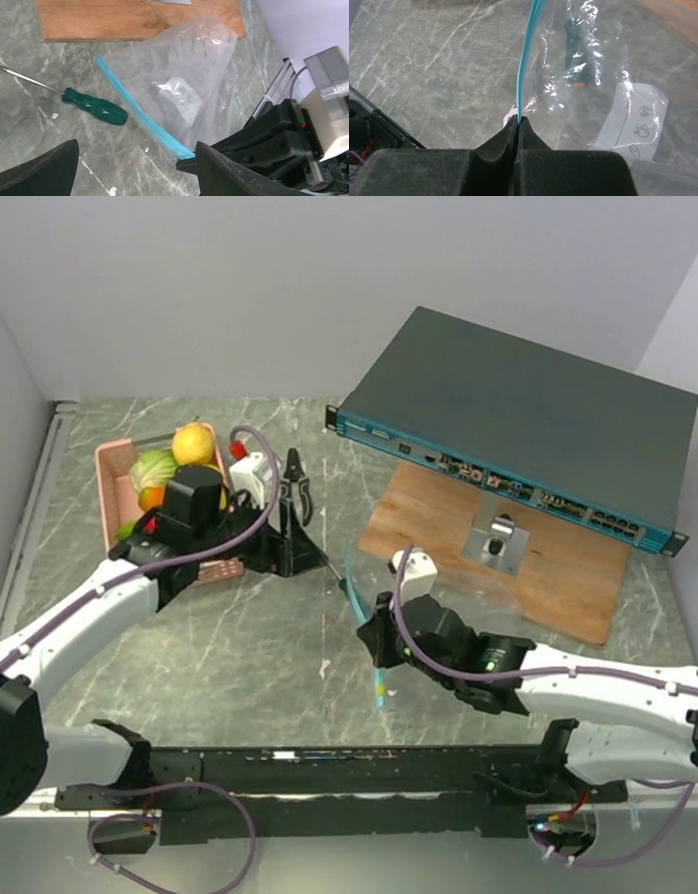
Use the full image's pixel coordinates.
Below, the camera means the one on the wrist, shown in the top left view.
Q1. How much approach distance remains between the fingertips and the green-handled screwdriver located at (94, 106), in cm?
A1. Approx. 11.9 centimeters.

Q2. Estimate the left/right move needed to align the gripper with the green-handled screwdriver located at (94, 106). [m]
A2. For the green-handled screwdriver located at (94, 106): 0.059 meters to the left.

